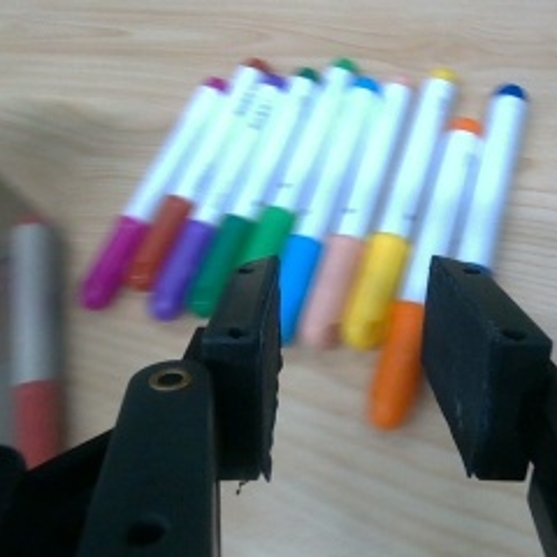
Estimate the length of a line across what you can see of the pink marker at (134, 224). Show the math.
Physical span ≈ 13.4 cm
Edge pixels: (87, 308), (217, 77)
Apparent span = √((217 − 87)² + (308 − 77)²) = 265 px
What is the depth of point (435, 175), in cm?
21.2
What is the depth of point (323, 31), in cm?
27.5
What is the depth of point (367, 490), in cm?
18.4
